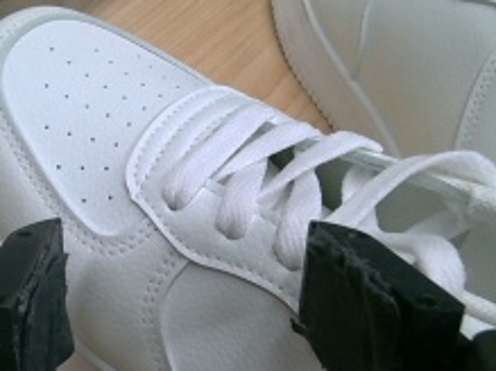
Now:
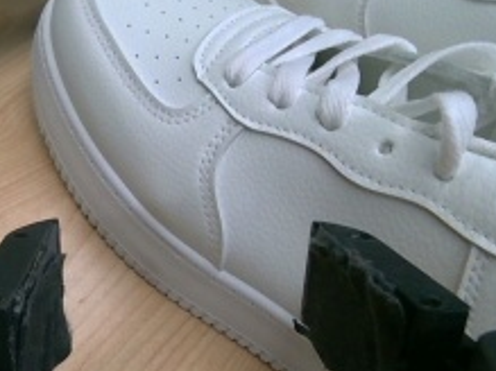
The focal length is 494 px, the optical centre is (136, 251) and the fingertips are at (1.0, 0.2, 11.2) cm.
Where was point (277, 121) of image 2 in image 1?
[228, 254]
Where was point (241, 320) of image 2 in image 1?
out of view
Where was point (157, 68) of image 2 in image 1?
[83, 183]
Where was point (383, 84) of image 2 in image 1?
[349, 200]
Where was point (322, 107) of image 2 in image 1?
[280, 242]
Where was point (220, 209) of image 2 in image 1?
[169, 353]
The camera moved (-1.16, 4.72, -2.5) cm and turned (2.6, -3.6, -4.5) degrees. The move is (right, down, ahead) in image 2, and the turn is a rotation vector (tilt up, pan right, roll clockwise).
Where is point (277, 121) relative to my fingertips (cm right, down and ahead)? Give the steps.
Match in image 1: (228, 254)
Lens distortion: small
With the camera's turn undone = (228, 254) rotated by (-2.6, 3.6, 4.5) degrees = (259, 285)
Disparity in y = 285 - 121 = 164 px
Pixels from centre = 285 - 251 = 34 px
Depth = (focal length * move down - pixels from centre * move ahead) / disparity = (494 * 4.72 - 34 * (-2.5)) / 164 = (2331.68 - (-85)) / 164 = 2416.68 / 164 = 14.7 cm
Right of the camera = (x - centre x) * depth / focal length = (277 - 136) * 14.7 / 494 = 4.2 cm
Down from the camera = (y - centre y) * depth / focal length = (121 - 251) * 14.7 / 494 = -3.9 cm
From the fingertips = (right, down, depth) - fingertips = (4.2, -3.9, 14.7) - (1.0, 0.2, 11.2) = (3.2, -4.1, 3.5) cm
If I closed now, would that point be between the fingertips? no
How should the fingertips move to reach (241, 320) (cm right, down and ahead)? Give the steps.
Match in image 1: out of view, so can't triangulate
Depth ~ 17.3 cm
Right of the camera = (x - centre x) * depth / focal length = (241 - 136) * 17.3 / 494 = 3.7 cm
Down from the camera = (y - centre y) * depth / focal length = (320 - 251) * 17.3 / 494 = 2.4 cm
From the fingertips = (right, down, depth) - fingertips = (3.7, 2.4, 17.3) - (1.0, 0.2, 11.2) = (2.7, 2.2, 6.1) cm
If I closed now, would that point be between the fingertips? no
